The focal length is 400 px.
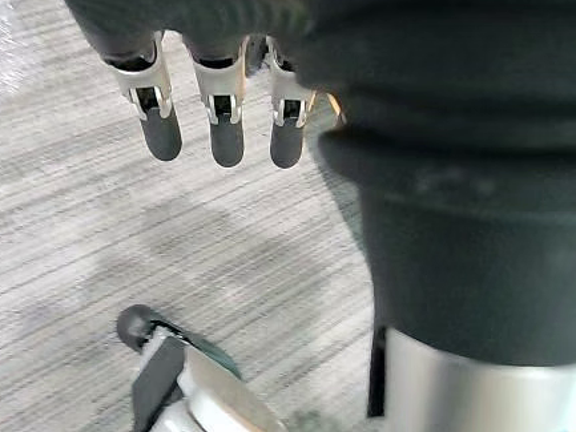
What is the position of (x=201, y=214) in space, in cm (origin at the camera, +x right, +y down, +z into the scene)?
(-12.7, -0.1, 58.5)

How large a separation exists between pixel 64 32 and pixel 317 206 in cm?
46.3

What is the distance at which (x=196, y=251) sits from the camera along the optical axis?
570 millimetres

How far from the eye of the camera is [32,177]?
534 millimetres

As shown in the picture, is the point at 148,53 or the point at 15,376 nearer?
the point at 148,53

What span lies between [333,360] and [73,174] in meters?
0.457

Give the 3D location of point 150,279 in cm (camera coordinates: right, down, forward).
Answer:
(-18.9, 8.9, 54.5)

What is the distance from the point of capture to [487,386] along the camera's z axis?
0.064 metres

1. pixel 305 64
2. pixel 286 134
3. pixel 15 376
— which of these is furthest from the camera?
pixel 15 376

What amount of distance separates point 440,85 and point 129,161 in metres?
0.578

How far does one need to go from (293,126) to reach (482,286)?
12.8cm

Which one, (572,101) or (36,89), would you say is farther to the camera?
(36,89)

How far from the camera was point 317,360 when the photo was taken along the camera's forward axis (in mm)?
583

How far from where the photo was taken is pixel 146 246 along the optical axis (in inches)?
21.80

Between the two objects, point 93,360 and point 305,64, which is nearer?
point 305,64

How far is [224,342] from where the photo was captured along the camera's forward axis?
1.810 feet

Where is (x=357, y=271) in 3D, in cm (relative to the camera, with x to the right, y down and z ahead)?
(10.9, 9.0, 64.0)

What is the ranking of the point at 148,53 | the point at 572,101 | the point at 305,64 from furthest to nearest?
the point at 148,53 → the point at 305,64 → the point at 572,101

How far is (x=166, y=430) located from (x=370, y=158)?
0.920ft

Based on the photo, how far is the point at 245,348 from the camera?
557 mm

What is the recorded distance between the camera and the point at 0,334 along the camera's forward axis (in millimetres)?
490

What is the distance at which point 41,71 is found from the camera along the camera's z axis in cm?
56.8

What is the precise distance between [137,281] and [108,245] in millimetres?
64
